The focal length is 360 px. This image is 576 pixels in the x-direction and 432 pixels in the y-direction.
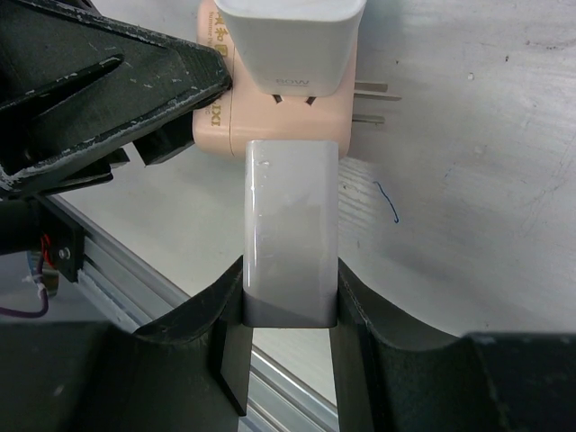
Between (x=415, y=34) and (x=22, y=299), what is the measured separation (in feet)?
1.929

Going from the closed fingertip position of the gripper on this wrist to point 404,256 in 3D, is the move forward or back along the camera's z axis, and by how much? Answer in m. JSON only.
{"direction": "forward", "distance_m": 0.030}

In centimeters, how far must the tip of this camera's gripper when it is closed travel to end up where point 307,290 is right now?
4.2

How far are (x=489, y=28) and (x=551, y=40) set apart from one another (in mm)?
23

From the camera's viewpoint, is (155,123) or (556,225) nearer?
(155,123)

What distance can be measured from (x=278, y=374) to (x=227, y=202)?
12.5 cm

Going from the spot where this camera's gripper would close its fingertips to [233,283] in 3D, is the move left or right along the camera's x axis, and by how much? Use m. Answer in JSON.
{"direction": "left", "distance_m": 0.017}

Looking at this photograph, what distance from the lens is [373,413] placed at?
0.069 meters

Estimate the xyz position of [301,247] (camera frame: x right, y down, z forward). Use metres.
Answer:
(0.002, 0.008, 0.108)

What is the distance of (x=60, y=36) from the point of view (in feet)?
0.371

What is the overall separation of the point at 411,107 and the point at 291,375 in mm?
183

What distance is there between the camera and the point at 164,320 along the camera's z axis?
81 mm

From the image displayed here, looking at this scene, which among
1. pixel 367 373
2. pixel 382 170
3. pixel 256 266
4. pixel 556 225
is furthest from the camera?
pixel 382 170

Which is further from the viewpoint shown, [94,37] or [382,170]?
[382,170]

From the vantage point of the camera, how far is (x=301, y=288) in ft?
0.353

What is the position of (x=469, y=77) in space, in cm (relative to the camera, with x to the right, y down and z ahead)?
(7.5, -6.2, 15.0)

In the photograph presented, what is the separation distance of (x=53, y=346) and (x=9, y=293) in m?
0.625

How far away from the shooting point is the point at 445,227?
16.6cm

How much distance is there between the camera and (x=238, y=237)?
0.247 meters

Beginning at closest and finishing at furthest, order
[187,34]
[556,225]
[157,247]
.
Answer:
[556,225] → [187,34] → [157,247]

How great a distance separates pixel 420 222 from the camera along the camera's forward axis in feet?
0.565

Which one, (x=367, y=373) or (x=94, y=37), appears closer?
(x=367, y=373)

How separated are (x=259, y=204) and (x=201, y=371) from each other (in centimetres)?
5.6

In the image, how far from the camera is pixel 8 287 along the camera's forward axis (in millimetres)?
510

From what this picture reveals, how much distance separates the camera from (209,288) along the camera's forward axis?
0.105 metres

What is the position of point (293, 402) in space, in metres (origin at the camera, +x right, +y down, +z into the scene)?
(-0.001, 0.123, 0.240)

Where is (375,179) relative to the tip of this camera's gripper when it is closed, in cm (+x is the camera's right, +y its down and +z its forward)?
(4.3, -3.9, 3.3)
